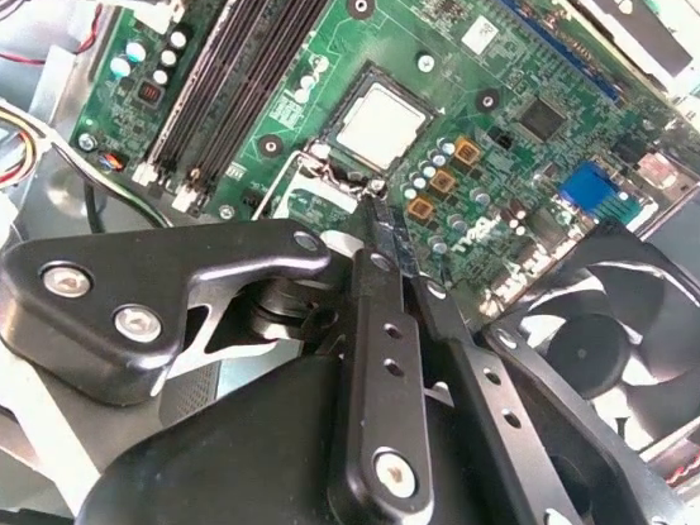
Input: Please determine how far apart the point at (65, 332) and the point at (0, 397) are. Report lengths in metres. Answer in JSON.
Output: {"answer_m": 0.022}
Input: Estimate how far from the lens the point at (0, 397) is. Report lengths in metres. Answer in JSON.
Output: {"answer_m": 0.077}
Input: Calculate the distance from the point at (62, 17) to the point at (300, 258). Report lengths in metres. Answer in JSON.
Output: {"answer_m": 0.187}
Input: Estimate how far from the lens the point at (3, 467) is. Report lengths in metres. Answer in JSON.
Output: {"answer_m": 0.211}
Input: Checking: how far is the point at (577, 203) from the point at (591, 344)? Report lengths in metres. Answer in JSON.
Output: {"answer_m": 0.084}
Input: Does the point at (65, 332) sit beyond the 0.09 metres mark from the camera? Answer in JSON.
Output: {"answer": false}
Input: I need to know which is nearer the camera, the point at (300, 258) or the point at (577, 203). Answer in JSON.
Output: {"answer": "point at (300, 258)"}
